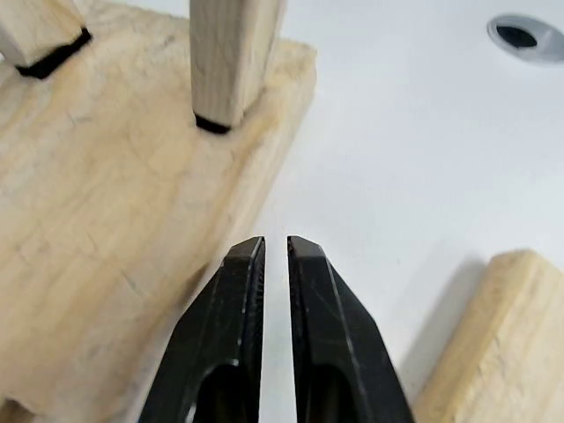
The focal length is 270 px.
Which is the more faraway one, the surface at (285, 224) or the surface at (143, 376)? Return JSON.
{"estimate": "surface at (285, 224)"}

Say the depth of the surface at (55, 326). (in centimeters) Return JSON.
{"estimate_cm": 8.4}

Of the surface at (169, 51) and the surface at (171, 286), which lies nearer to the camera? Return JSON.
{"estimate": "surface at (171, 286)"}

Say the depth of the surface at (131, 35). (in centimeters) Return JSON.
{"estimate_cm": 14.5}

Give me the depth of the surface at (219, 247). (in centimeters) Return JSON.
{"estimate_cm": 9.8}

